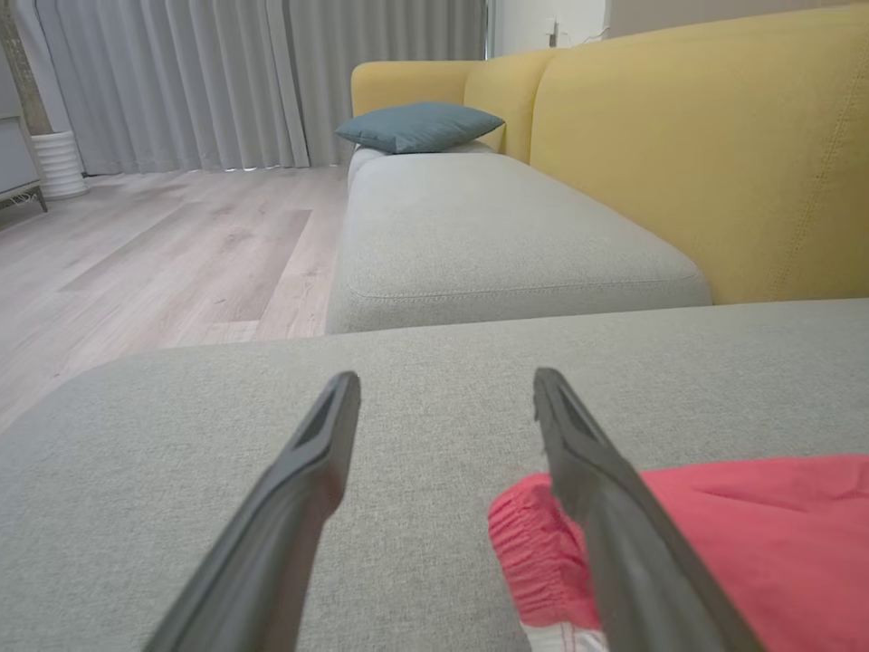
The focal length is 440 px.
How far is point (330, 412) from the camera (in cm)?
9.0
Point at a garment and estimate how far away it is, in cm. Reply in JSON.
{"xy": [861, 546], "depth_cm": 16.8}
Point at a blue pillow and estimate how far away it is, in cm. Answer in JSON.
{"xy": [422, 128], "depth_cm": 153.8}
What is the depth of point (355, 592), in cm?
19.7
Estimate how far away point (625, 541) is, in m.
0.07
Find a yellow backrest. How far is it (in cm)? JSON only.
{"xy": [788, 137], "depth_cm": 54.6}
